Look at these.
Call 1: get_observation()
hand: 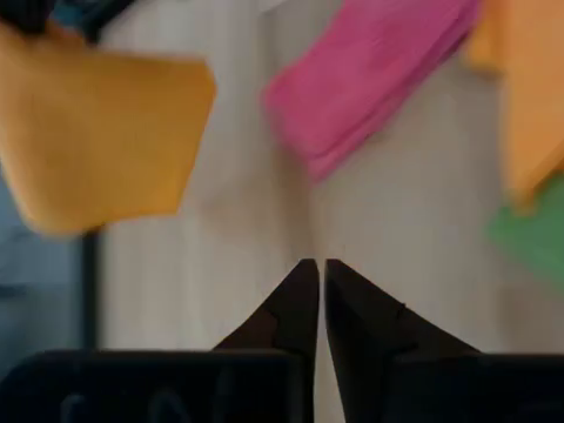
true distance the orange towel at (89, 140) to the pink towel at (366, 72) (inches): 7.1
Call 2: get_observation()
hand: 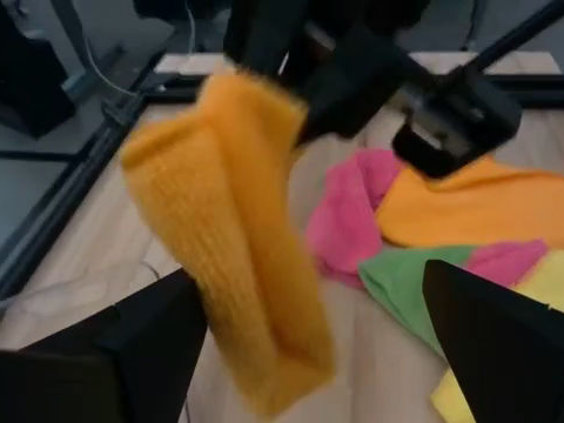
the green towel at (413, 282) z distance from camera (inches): 14.5
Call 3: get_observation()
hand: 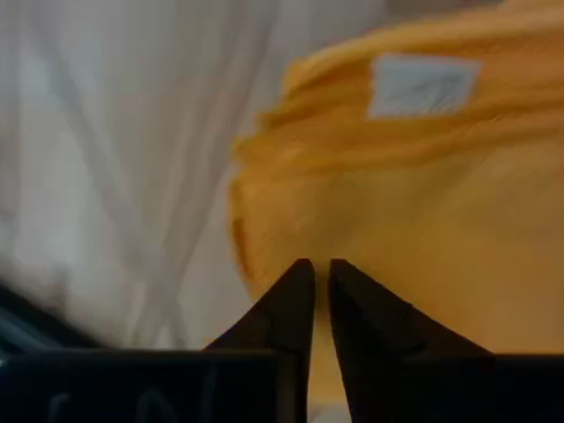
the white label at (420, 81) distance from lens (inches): 4.7
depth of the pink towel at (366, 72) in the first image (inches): 9.8
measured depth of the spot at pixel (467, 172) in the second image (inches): 18.8
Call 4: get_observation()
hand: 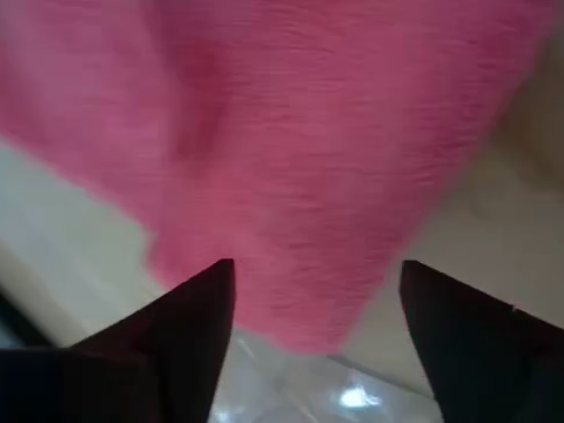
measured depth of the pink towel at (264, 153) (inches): 5.6
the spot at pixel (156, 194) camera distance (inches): 7.0
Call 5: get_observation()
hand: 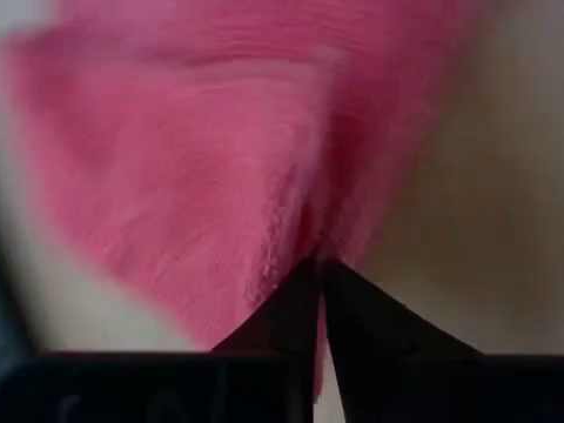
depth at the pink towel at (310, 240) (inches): 4.7
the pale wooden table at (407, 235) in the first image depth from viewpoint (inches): 9.5
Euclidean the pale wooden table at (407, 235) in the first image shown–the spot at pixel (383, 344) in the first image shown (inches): 7.6
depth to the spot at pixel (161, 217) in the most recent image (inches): 6.0
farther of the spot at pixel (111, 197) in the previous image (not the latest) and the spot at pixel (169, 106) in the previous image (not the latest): spot at pixel (111, 197) in the previous image (not the latest)
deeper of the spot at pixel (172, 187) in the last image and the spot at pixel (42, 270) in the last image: spot at pixel (42, 270) in the last image
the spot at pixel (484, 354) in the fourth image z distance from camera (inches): 2.7
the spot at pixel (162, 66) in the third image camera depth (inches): 6.1
